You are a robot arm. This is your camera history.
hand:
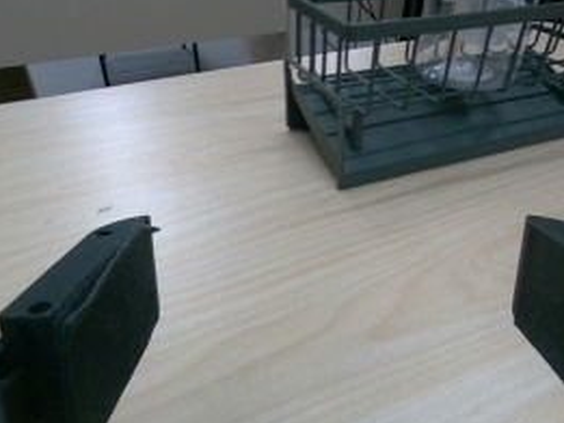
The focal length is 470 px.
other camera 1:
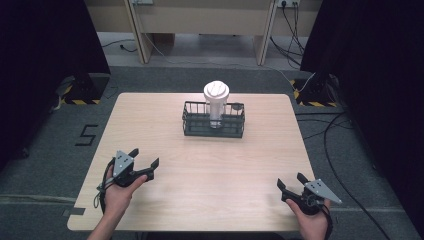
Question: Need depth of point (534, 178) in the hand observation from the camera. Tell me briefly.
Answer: 0.322 m.

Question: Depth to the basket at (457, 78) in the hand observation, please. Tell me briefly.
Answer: I'd estimate 0.320 m.

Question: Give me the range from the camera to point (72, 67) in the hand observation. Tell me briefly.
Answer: Around 2.246 m.

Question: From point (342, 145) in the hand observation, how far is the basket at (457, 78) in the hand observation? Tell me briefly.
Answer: That's roughly 0.100 m.

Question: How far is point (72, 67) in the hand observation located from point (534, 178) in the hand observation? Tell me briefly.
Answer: Roughly 2.347 m in a straight line.

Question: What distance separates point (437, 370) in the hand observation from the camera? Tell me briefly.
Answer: 0.197 m or so.

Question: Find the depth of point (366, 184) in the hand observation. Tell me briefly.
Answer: Approximately 0.311 m.

